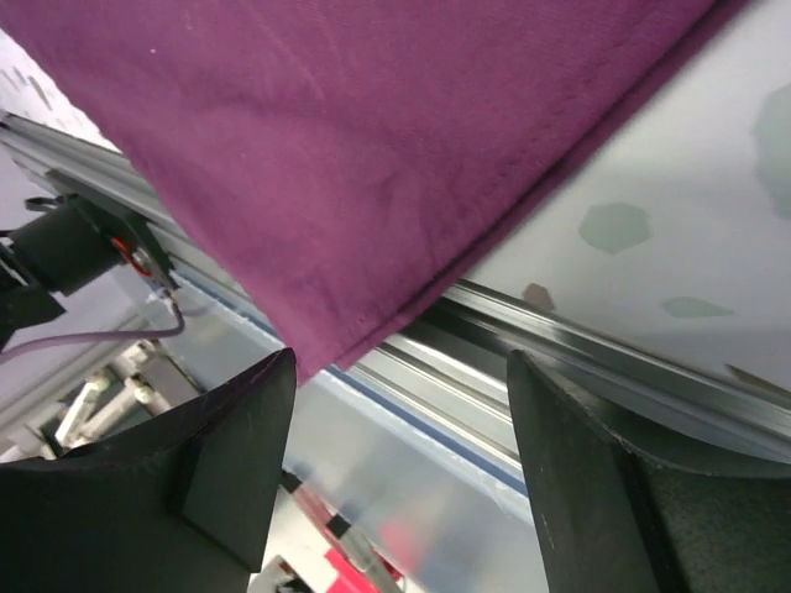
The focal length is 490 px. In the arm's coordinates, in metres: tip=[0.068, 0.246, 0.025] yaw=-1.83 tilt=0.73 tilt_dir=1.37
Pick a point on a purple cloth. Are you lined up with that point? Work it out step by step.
Purple cloth: at (344, 148)
Spot straight below the gripper: (436, 327)
Offset right in the image ≈ -0.029 m
Offset up in the image ≈ 0.058 m
Image right, in the arm's axes = (cos(yaw), sin(yaw)) = (cos(-1.83), sin(-1.83)) = (-0.256, -0.967)
Image up, in the arm's axes = (-sin(yaw), cos(yaw)) = (0.967, -0.256)
Move = offset right * image right + offset up * image up = -0.029 * (-0.256, -0.967) + 0.058 * (0.967, -0.256) = (0.064, 0.013) m
New position = tip + move = (0.068, 0.246) + (0.064, 0.013) = (0.132, 0.259) m
Distance to move = sqrt(0.064^2 + 0.013^2) = 0.065 m
Lined up (within 0.02 m)? 0.065 >= 0.02, so no
